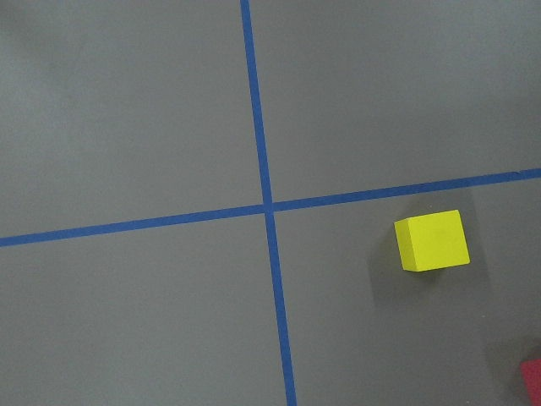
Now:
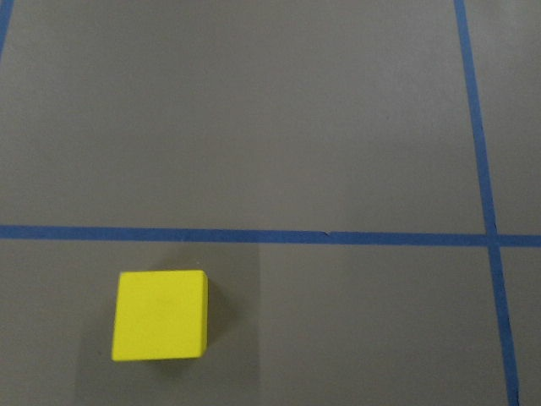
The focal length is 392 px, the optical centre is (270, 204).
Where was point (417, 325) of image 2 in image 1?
out of view
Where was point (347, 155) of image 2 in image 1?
[524, 111]
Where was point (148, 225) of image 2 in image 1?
[390, 186]
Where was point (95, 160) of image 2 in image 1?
[343, 147]
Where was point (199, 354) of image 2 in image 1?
[468, 262]
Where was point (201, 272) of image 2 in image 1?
[457, 211]
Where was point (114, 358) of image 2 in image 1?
[417, 269]
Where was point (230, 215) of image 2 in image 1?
[445, 170]
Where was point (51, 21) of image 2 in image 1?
[282, 49]
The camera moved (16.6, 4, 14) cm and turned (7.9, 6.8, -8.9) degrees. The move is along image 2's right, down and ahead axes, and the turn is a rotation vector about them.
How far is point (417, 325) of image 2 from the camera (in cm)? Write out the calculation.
Same point in image 1: out of view, so can't triangulate
Depth by eye ≈ 29.0 cm
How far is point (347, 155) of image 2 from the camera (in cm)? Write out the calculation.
Same point in image 1: (524, 111)
Lens distortion: small
Corrected for the turn = (524, 111) rotated by (-7.9, -6.8, 8.9) degrees = (465, 204)
Shift in x = 465 − 347 = 118 px
Pixels from centre = 465 − 270 = 195 px
Depth = (focal length × move right − pixels from centre × move ahead) ÷ shift = (392 × 16.6 − 195 × 14) ÷ 118 = (6507.2 − 2730) ÷ 118 = 3777.2 ÷ 118 = 32.0 cm
